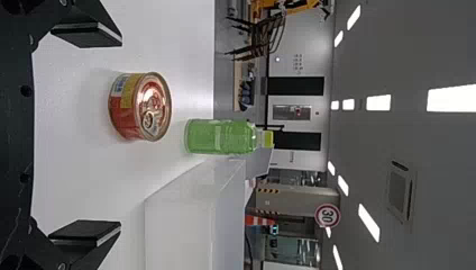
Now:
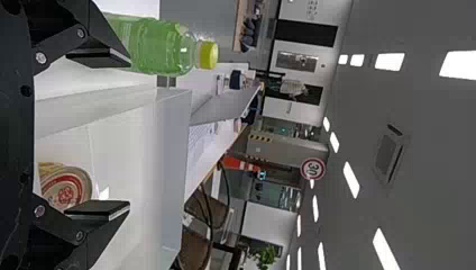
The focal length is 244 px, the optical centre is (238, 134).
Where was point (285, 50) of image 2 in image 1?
[279, 103]
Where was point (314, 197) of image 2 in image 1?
[334, 247]
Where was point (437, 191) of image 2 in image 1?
[459, 223]
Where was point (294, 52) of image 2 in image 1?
[288, 104]
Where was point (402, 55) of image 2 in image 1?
[389, 96]
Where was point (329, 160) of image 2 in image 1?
[341, 204]
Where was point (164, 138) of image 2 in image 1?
[225, 199]
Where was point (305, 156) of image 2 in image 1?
[317, 204]
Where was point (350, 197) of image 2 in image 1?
[373, 241]
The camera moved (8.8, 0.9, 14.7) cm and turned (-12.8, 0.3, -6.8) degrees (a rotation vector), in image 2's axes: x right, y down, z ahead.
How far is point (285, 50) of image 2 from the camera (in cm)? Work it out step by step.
Match in image 1: (279, 103)
Lens distortion: small
With the camera's turn undone = (279, 103) rotated by (12.8, -0.3, 6.8) degrees = (287, 51)
Shift in x = 287 − 285 = 2 px, too small to triangulate
Depth ≈ 1024.8 cm
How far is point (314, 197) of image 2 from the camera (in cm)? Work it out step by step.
Match in image 1: (334, 247)
Lens distortion: small
With the camera's turn undone = (334, 247) rotated by (12.8, -0.3, 6.8) degrees = (315, 195)
Shift in y = 195 − 197 = -2 px, too small to triangulate
Depth ≈ 881.9 cm
